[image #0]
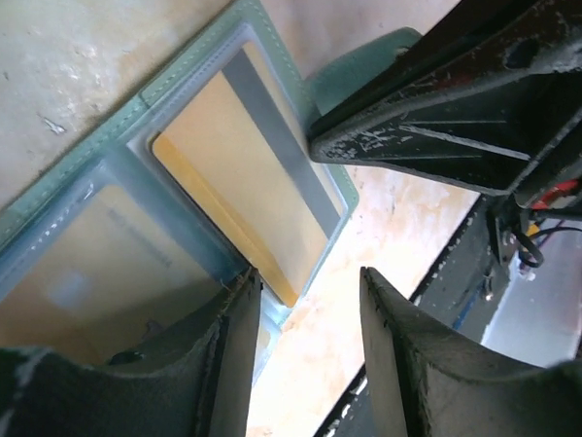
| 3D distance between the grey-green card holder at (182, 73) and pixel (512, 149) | 11 centimeters |
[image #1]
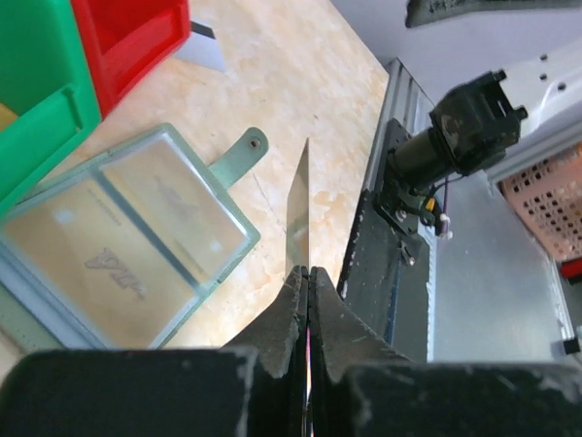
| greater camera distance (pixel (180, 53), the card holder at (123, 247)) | Pixel (180, 53) |
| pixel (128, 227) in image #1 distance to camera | 24 centimeters |
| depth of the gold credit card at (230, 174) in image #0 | 14 centimeters |
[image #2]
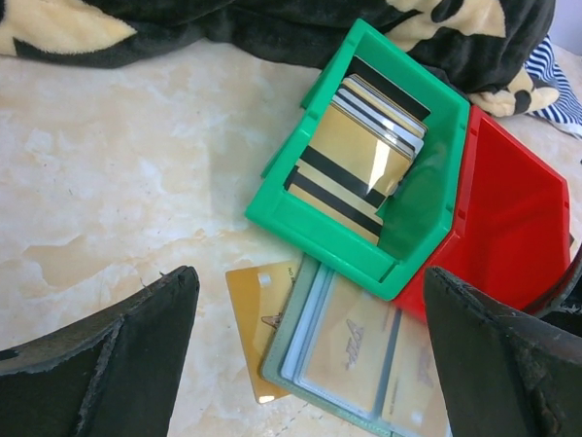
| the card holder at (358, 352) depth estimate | 29 centimeters |
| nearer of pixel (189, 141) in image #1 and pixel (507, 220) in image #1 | Pixel (189, 141) in image #1 |
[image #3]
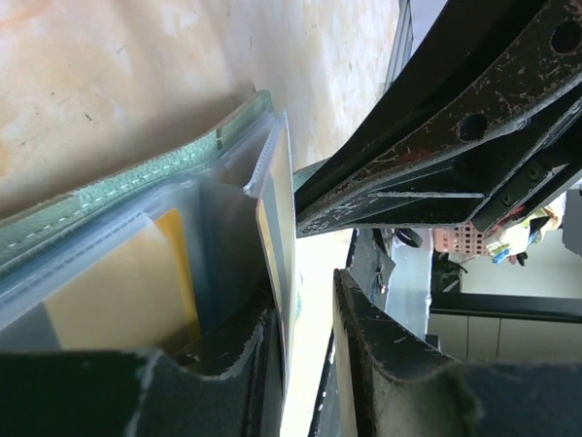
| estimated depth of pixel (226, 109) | 14 centimeters |
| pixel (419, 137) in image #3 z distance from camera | 14 centimeters |
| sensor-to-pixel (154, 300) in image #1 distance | 23 centimeters |
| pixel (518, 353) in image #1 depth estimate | 55 centimeters |
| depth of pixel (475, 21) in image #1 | 67 centimeters |
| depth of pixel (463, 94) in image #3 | 13 centimeters |
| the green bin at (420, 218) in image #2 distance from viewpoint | 29 centimeters |
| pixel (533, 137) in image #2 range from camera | 54 centimeters |
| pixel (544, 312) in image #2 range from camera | 24 centimeters |
